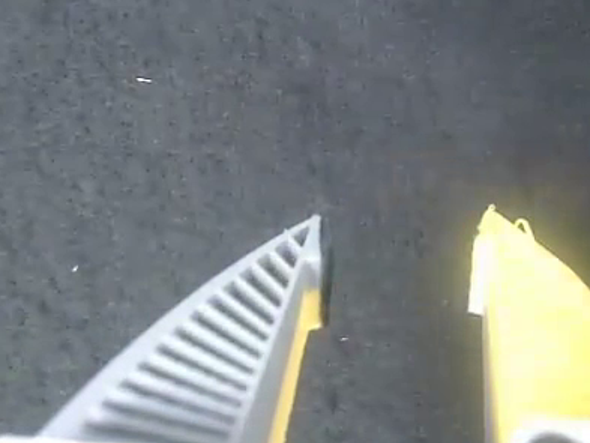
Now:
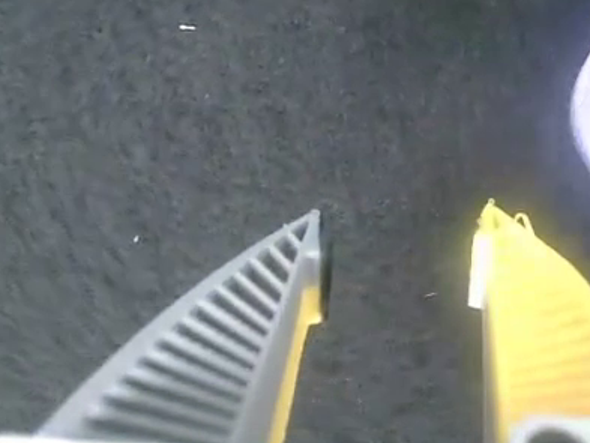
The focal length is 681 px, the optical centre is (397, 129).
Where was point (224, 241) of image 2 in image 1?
[158, 273]
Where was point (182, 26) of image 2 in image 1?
[142, 78]
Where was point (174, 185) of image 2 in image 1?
[118, 219]
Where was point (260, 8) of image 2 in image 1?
[210, 67]
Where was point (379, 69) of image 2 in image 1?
[309, 127]
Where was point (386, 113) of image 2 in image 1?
[313, 165]
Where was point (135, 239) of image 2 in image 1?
[75, 267]
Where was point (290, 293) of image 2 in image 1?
on the gripper
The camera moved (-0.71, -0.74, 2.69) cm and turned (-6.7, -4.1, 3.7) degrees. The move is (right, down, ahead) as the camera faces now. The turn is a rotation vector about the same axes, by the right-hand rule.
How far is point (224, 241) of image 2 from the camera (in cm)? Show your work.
Same point in image 1: (158, 273)
Lens distortion: small
Corrected for the turn = (158, 273) rotated by (6.7, 4.1, -3.7) degrees = (222, 202)
Shift in y = 202 - 241 = -39 px
Pixels from centre = 202 - 129 = 73 px
Depth = (focal length * move down - pixels from centre * move ahead) / shift = (681 * (-0.74) - 73 * 2.69) / (-39) = (-503.94 - 196.37) / (-39) = -700.31 / (-39) = 18.0 cm
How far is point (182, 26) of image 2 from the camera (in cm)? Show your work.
Same point in image 1: (142, 78)
Lens distortion: small
Corrected for the turn = (142, 78) rotated by (6.7, 4.1, -3.7) degrees = (188, 14)
Shift in y = 14 - 26 = -12 px
Pixels from centre = 14 - 129 = -115 px
Depth = (focal length * move down - pixels from centre * move ahead) / shift = (681 * (-0.74) - (-115) * 2.69) / (-12) = (-503.94 - (-309.35)) / (-12) = -194.59 / (-12) = 16.2 cm
